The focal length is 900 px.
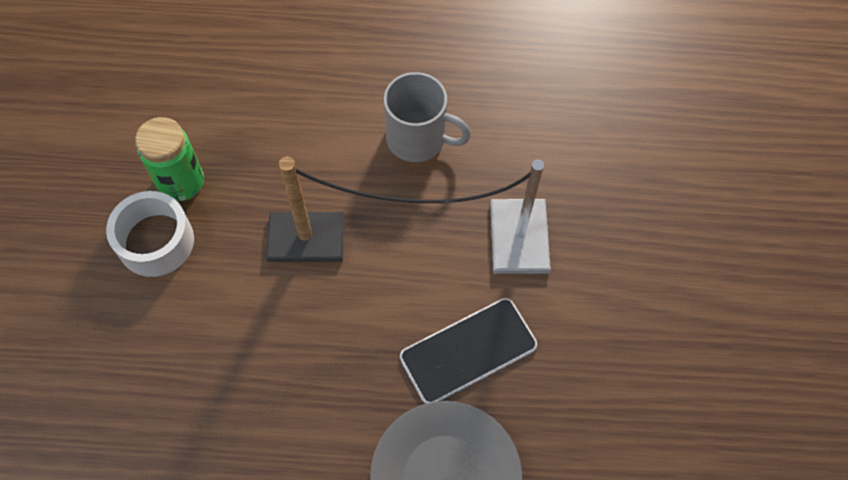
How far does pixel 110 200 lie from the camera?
115.8cm

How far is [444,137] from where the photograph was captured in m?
1.171

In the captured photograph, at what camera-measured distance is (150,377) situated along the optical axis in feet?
3.483

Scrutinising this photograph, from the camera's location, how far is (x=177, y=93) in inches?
48.28

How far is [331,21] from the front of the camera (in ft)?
4.197

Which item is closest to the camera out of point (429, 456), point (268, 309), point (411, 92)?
point (429, 456)

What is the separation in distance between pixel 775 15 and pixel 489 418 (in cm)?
73.1

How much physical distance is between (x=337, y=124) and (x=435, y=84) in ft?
0.508

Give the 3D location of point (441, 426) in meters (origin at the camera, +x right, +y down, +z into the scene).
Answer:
(0.020, 0.215, 1.032)

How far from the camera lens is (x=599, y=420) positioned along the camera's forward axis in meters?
1.046

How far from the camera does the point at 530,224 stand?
113.3 centimetres

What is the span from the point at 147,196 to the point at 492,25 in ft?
1.754

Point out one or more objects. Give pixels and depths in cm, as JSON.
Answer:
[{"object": "phone", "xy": [468, 351], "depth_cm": 107.0}]

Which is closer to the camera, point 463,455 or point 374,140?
point 463,455

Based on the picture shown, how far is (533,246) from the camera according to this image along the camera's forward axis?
3.677 feet

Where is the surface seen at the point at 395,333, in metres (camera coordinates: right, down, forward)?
(-0.035, 0.113, 1.087)

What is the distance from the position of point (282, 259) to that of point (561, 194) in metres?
0.368

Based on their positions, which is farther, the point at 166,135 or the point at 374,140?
the point at 374,140
